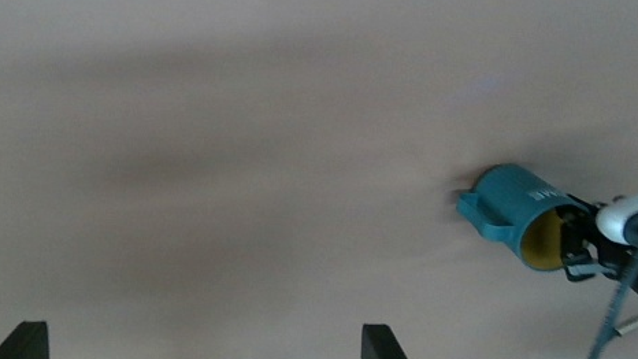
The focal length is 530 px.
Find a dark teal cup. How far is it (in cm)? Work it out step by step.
Location: (512, 206)
Endpoints: (474, 185), (561, 238)
Size in the image = √((561 − 474)² + (238 − 185)²) = 102 px
Physical size ≈ 10.0 cm
Depth = focal length × physical size / size in the image = 530 × 10.0 / 102 = 52.0 cm
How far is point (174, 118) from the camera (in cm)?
54.1
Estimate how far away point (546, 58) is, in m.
0.562
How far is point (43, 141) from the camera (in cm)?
53.6
